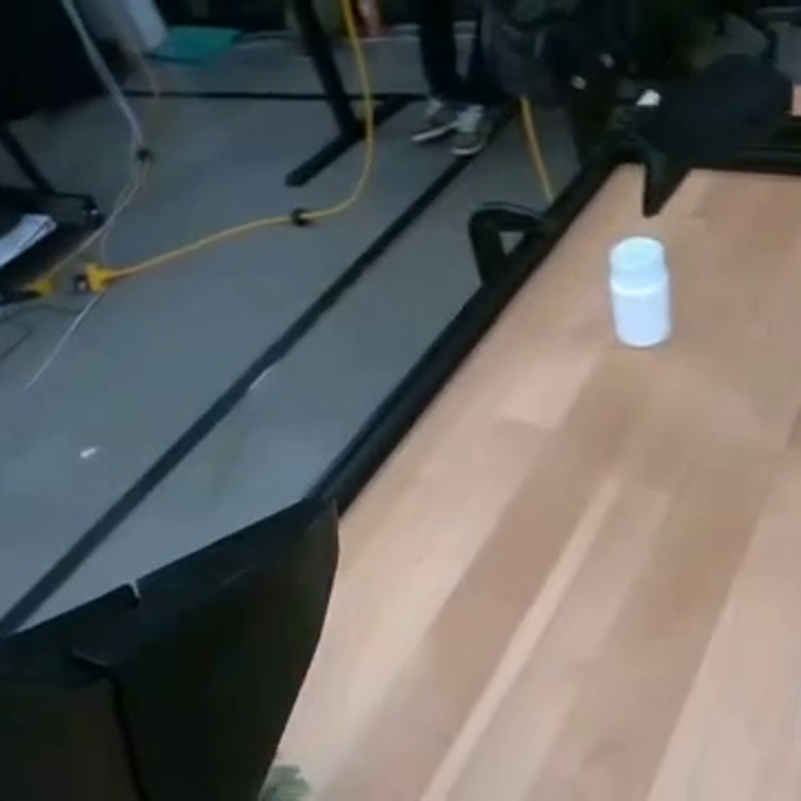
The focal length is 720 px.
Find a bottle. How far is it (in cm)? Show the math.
Location: (639, 254)
Edge pixels: (639, 239), (639, 345)
Span in the image = 345 - 239 = 106 px
Physical span ≈ 7.7 cm
Distance from the camera = focal length · physical span / span in the image = 720 · 7.7 / 106 = 52.3 cm
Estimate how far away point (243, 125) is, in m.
3.661
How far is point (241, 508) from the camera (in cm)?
175.3
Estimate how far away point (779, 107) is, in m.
0.358
